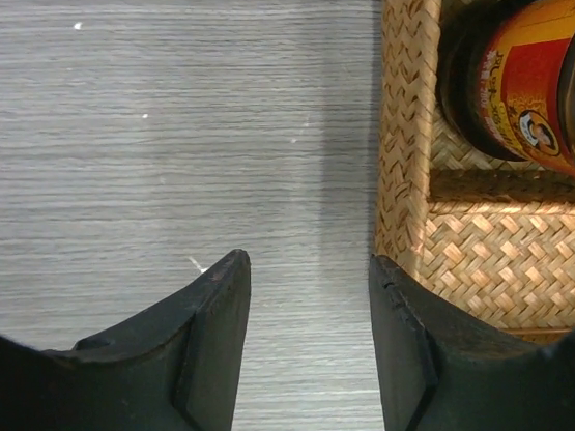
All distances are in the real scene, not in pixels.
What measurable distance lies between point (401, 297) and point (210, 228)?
13.5 centimetres

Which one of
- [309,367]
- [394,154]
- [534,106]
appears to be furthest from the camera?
[309,367]

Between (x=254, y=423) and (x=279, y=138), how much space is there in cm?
15.9

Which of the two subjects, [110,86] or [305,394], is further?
[305,394]

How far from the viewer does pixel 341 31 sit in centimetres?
19.3

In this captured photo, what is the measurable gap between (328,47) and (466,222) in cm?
10.6

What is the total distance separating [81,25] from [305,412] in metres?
0.22

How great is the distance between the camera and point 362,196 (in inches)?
8.42

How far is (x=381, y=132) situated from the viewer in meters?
0.19

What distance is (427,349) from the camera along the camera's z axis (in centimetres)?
7.5

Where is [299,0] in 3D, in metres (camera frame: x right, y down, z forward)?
(0.006, -0.092, 0.190)

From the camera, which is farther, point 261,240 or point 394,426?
point 261,240

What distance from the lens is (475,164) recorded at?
0.21 meters

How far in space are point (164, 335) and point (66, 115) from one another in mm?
161

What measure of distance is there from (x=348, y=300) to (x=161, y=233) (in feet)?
0.33

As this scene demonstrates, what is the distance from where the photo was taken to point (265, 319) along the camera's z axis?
0.767 ft

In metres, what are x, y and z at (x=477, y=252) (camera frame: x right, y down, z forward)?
(0.095, 0.018, 0.219)

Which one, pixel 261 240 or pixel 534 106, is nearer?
pixel 534 106

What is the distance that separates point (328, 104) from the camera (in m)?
0.20

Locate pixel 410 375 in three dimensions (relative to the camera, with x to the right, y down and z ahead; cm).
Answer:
(2.4, 3.1, 8.5)

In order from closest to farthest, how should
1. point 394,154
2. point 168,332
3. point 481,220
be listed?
1. point 168,332
2. point 394,154
3. point 481,220

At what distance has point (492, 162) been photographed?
206 mm

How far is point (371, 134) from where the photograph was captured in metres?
0.20
